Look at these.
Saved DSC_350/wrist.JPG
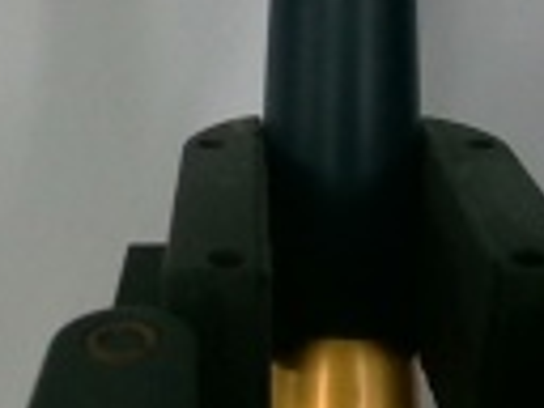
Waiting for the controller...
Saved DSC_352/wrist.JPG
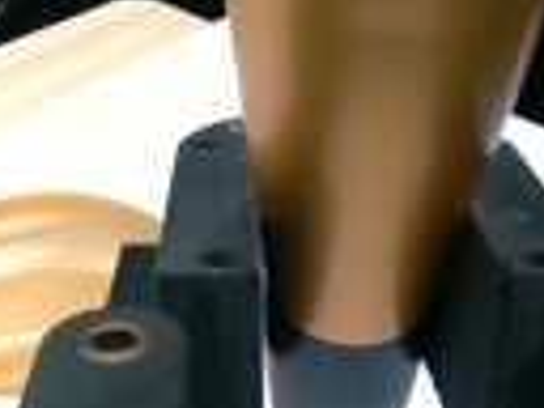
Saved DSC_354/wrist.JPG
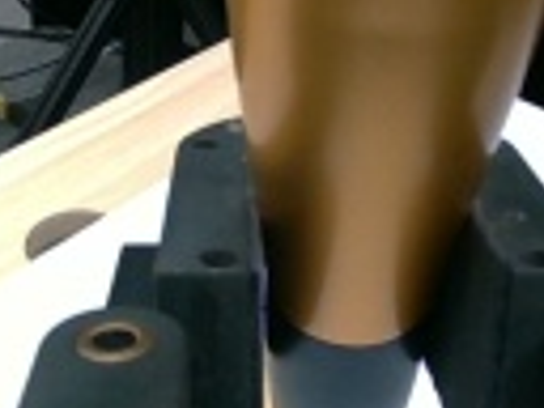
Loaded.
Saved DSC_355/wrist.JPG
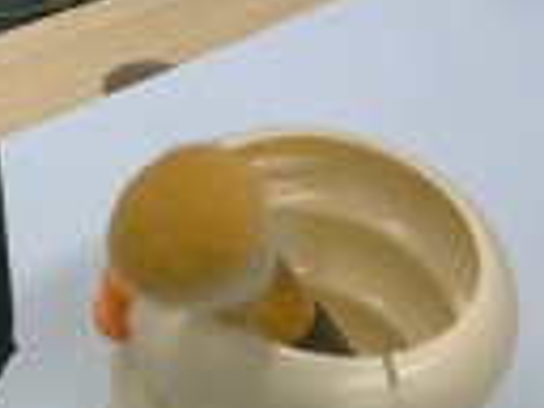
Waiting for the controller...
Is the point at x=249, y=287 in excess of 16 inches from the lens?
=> nope
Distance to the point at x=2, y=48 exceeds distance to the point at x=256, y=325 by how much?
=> Around 10.8 inches, I think.
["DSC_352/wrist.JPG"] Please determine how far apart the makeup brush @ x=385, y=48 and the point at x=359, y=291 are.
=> Roughly 1.2 inches in a straight line.
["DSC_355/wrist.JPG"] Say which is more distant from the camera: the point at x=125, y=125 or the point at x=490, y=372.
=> the point at x=125, y=125
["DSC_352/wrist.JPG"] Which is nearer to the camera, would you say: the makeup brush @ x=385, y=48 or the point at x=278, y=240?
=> The makeup brush @ x=385, y=48 sits closer.
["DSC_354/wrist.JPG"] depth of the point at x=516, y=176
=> The point at x=516, y=176 sits about 3.7 inches away.
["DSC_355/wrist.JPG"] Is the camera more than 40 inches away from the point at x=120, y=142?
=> nope
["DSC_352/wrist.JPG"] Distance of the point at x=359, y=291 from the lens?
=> The camera is 3.4 inches from the point at x=359, y=291.
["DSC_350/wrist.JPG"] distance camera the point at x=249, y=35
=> About 6.3 inches from the camera.
